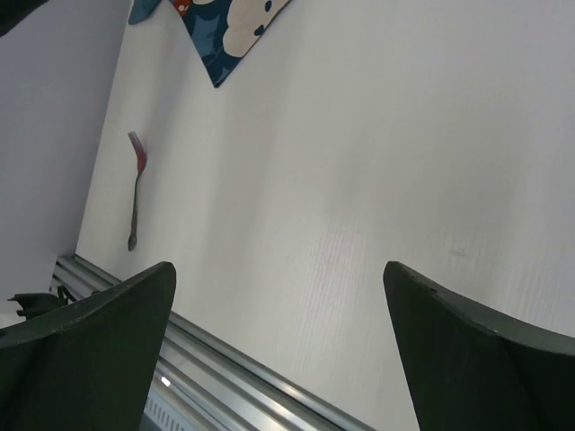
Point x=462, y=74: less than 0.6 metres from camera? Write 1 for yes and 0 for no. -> 1
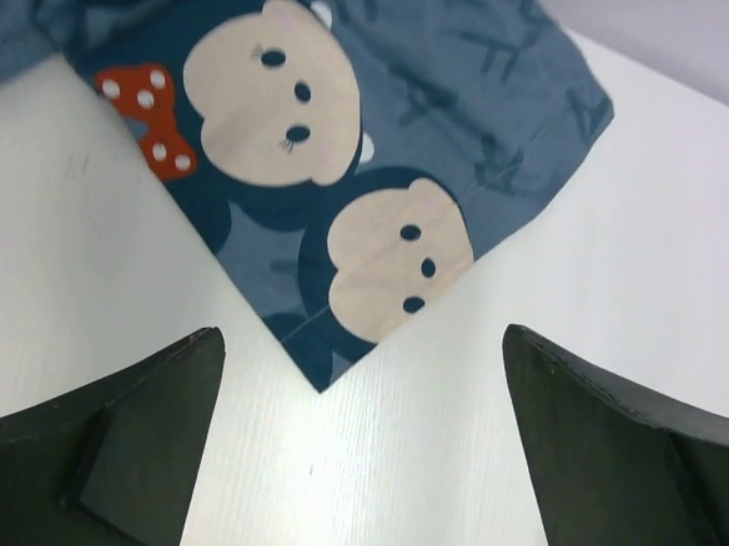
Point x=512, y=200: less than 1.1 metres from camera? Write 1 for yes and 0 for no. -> 1
